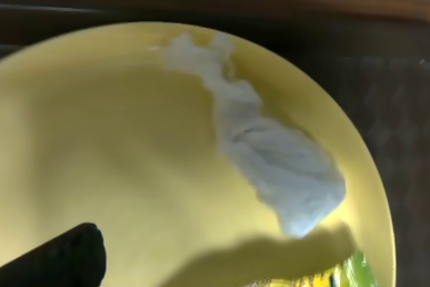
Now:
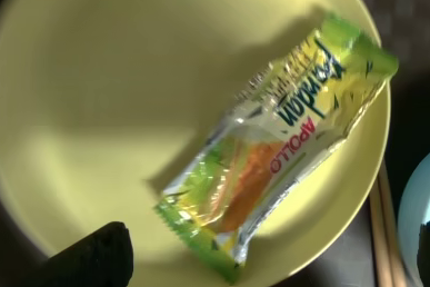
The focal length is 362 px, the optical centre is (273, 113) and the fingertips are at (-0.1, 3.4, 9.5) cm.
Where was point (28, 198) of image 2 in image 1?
out of view
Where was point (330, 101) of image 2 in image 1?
out of view
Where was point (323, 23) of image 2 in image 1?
[348, 261]
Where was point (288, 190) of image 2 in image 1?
out of view
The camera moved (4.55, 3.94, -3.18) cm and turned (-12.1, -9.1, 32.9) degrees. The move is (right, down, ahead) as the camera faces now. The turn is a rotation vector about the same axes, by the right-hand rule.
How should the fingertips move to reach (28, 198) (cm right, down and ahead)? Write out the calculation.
Same point in image 1: out of view, so can't triangulate
Depth: about 16.1 cm
Right of the camera = (x - centre x) * depth / focal length = (28 - 273) * 16.1 / 362 = -10.9 cm
Down from the camera = (y - centre y) * depth / focal length = (198 - 113) * 16.1 / 362 = 3.8 cm
From the fingertips = (right, down, depth) - fingertips = (-10.9, 3.8, 16.1) - (-0.1, 3.4, 9.5) = (-10.8, 0.4, 6.6) cm
Would the fingertips close on that exact spot? no
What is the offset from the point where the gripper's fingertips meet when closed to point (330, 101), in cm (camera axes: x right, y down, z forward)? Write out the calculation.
Same point in image 1: out of view, so can't triangulate
Depth: about 17.5 cm
Right of the camera = (x - centre x) * depth / focal length = (330 - 273) * 17.5 / 362 = 2.8 cm
Down from the camera = (y - centre y) * depth / focal length = (101 - 113) * 17.5 / 362 = -0.6 cm
From the fingertips = (right, down, depth) - fingertips = (2.8, -0.6, 17.5) - (-0.1, 3.4, 9.5) = (2.9, -4.0, 8.0) cm
Would the fingertips close on that exact spot? no
